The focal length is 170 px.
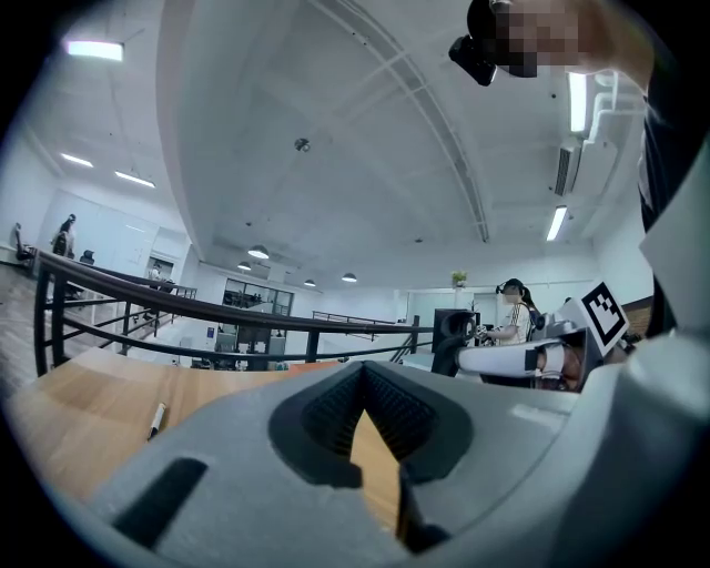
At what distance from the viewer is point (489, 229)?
11.167ft

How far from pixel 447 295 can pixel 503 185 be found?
13.065ft

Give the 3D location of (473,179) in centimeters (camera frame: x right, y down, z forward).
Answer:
(183.5, -165.7, 217.8)

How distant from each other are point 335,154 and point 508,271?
15.942 feet

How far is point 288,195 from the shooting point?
3.41 m

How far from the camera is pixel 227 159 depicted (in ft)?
7.34

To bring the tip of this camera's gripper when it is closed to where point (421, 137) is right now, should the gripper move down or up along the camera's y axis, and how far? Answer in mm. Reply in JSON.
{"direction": "up", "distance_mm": 2182}

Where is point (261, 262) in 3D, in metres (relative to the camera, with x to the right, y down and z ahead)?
(-3.949, -0.733, 6.097)

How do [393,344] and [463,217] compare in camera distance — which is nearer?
[463,217]

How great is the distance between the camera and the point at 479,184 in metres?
2.28

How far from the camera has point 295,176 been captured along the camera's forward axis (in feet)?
9.50

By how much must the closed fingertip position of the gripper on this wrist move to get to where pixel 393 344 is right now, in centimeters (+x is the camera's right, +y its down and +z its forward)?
(86.5, 164.0, 412.4)

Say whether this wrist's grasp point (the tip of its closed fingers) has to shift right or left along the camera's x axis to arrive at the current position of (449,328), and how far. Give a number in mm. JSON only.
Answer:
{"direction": "right", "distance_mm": 477}

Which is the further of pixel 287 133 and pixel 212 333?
pixel 212 333

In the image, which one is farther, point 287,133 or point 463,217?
point 463,217

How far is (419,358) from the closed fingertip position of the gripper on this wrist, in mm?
1635

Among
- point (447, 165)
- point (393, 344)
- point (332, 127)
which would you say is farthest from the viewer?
point (393, 344)

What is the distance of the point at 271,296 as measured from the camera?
6524 mm

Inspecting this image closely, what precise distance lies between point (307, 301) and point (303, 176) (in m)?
5.11

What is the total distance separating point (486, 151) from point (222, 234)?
7.42m

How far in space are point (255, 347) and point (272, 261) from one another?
396.3cm

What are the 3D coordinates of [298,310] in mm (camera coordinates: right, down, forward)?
(-2628, 1262, 6879)

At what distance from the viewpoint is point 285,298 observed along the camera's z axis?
6730mm

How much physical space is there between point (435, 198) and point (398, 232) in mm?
1560

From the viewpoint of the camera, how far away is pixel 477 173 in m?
2.08

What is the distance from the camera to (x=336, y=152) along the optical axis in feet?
7.82

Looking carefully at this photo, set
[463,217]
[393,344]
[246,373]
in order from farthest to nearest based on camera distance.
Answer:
[393,344]
[463,217]
[246,373]
